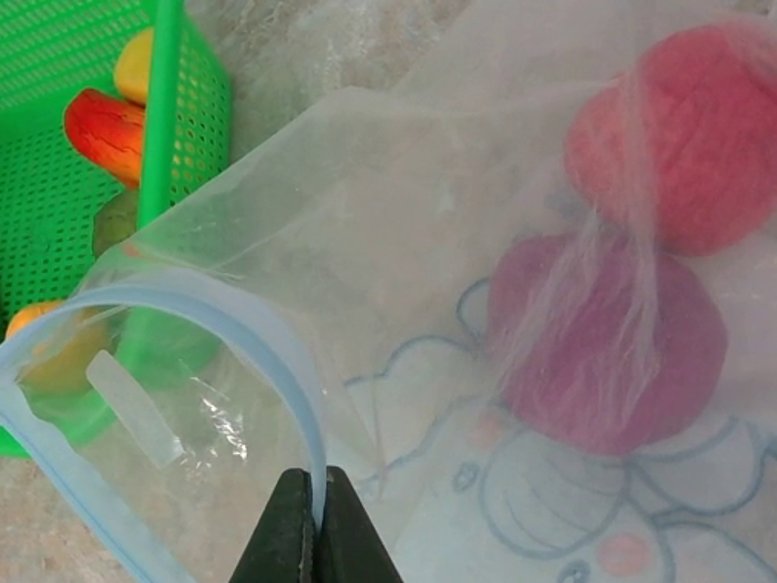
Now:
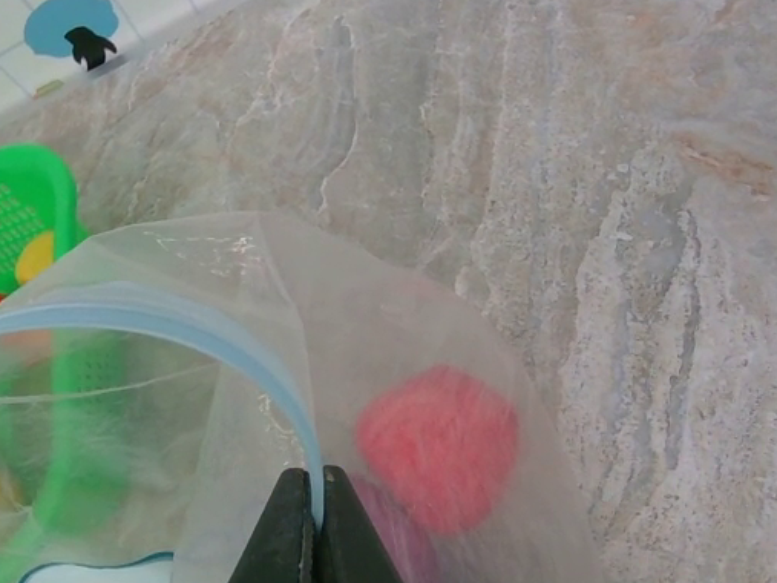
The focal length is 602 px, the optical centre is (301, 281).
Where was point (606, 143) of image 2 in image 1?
out of view
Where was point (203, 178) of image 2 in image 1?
out of view
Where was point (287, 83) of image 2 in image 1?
out of view
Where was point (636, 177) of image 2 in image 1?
out of view
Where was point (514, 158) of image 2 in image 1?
out of view
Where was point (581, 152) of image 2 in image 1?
out of view
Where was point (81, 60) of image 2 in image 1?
out of view
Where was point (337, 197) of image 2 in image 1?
[518, 14]
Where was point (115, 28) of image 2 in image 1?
out of view
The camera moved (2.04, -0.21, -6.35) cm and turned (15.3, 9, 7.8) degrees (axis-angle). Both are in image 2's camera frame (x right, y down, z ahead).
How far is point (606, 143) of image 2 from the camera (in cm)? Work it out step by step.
In image 1: out of view, so can't triangulate
Depth: about 34.0 cm
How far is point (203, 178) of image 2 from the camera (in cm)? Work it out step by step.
In image 1: out of view, so can't triangulate
Depth: about 44.6 cm
